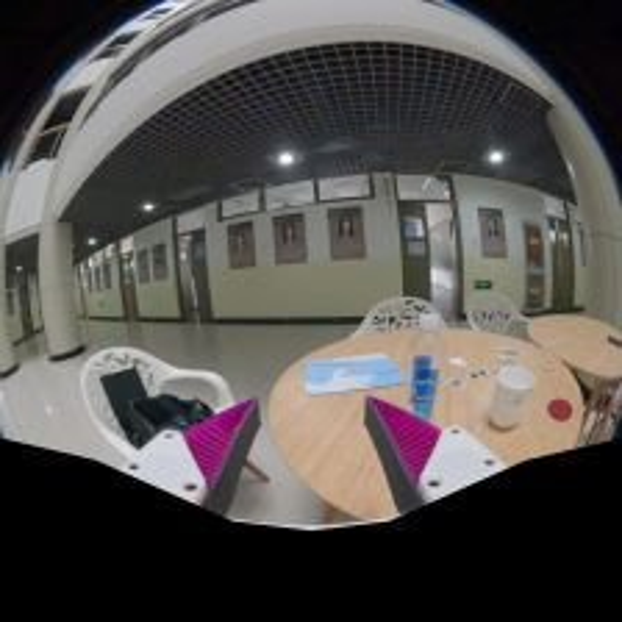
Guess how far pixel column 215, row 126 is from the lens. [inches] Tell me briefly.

The range from the camera to pixel column 215, row 126 is 64.6 inches.

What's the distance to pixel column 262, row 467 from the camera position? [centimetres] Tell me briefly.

The depth of pixel column 262, row 467 is 128.4 centimetres.

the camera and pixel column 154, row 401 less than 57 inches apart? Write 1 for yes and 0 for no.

1

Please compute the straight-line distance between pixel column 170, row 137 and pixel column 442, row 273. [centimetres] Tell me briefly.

Going straight from pixel column 170, row 137 to pixel column 442, row 273 covers 452.9 centimetres.

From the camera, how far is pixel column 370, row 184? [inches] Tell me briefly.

The range from the camera to pixel column 370, row 184 is 148.2 inches.

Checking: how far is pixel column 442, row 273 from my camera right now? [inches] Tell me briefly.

Pixel column 442, row 273 has a depth from the camera of 154.1 inches.

